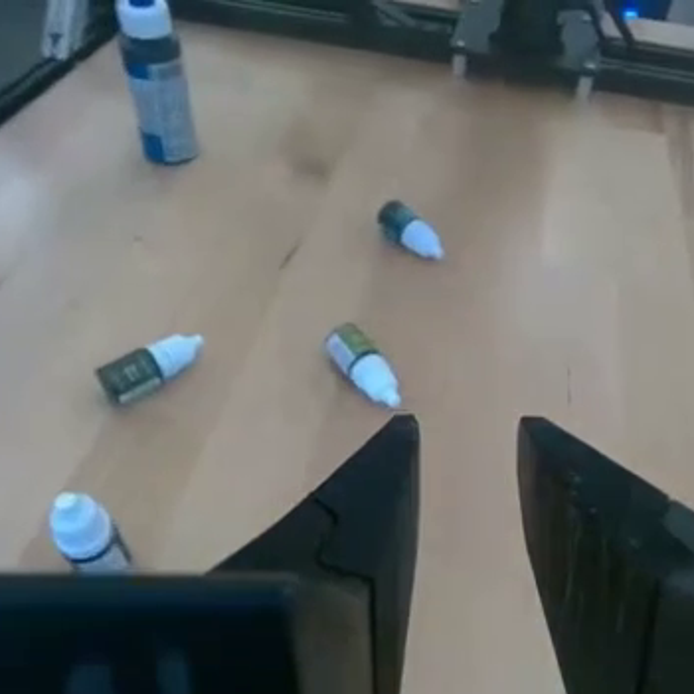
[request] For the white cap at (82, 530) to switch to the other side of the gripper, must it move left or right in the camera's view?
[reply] Right.
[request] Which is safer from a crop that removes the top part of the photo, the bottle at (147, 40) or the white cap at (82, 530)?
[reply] The white cap.
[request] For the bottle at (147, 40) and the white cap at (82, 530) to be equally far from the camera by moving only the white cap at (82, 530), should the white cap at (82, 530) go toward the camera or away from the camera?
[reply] Away from the camera.
